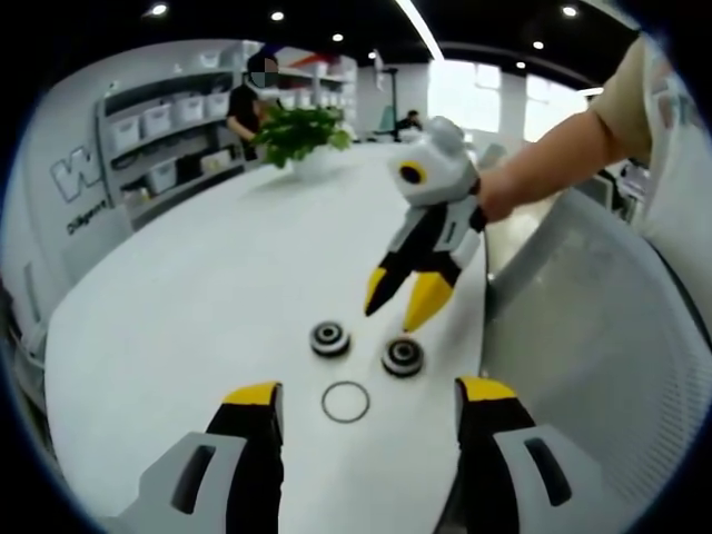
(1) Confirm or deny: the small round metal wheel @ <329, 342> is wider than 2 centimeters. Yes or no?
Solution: Yes
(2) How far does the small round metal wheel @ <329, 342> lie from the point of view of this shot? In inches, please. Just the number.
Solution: 9.1
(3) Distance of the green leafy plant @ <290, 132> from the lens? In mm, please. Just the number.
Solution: 654
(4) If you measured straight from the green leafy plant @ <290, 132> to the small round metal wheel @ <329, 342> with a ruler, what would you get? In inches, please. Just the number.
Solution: 27.9
